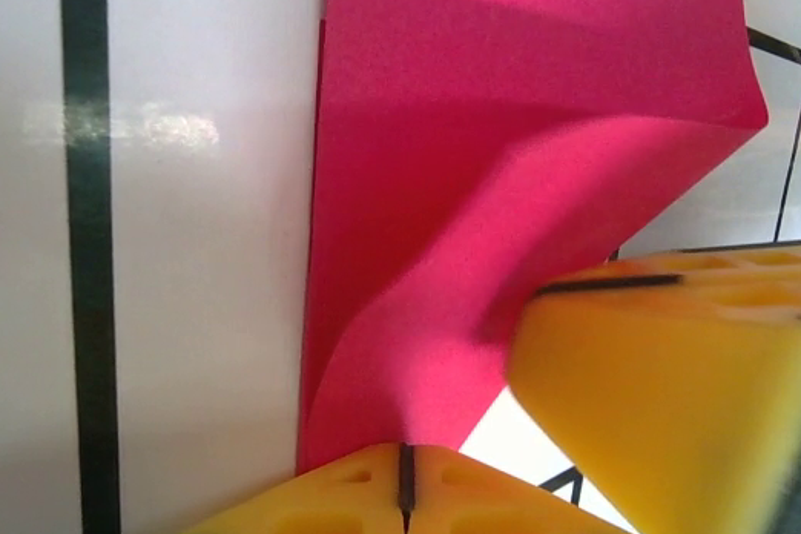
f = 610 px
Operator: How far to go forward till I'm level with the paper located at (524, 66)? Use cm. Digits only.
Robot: 2.8
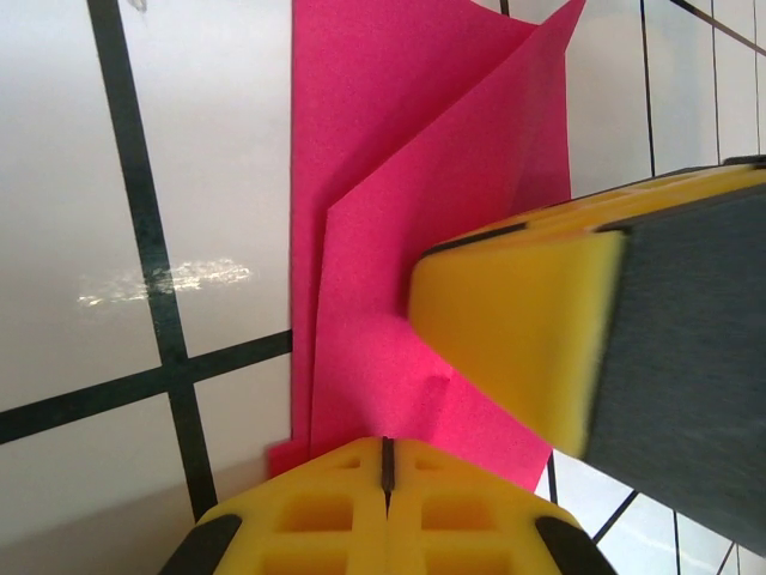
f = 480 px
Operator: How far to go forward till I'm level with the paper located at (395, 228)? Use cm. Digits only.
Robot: 2.5
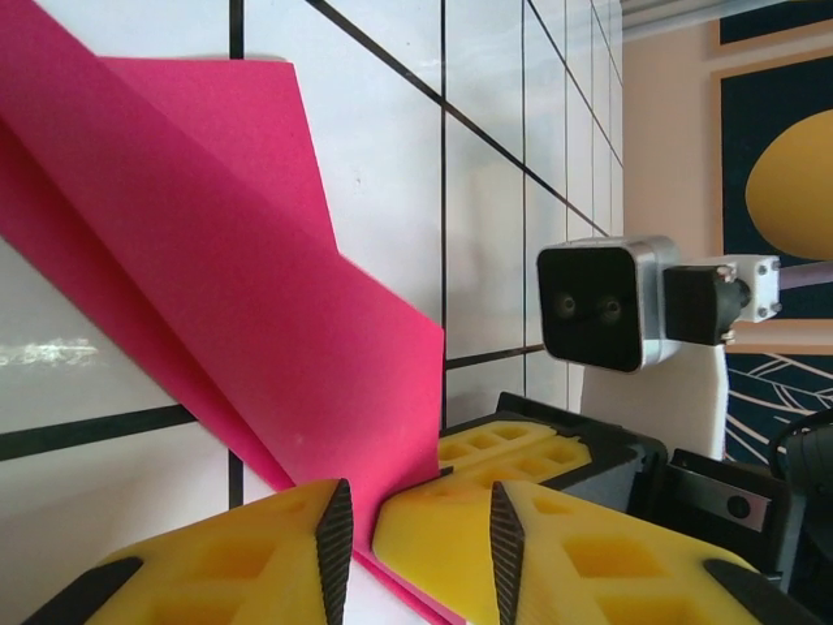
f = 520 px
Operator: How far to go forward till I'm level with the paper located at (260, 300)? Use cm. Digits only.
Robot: 2.5
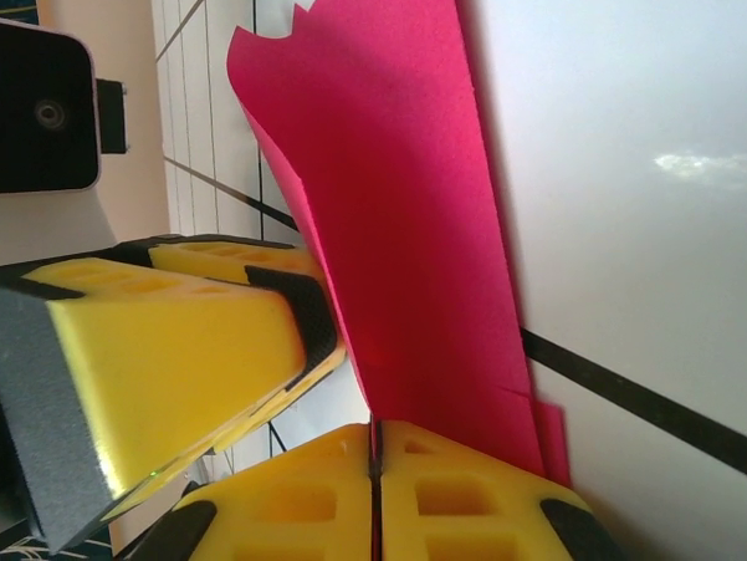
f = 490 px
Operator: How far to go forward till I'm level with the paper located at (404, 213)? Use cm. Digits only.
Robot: 2.0
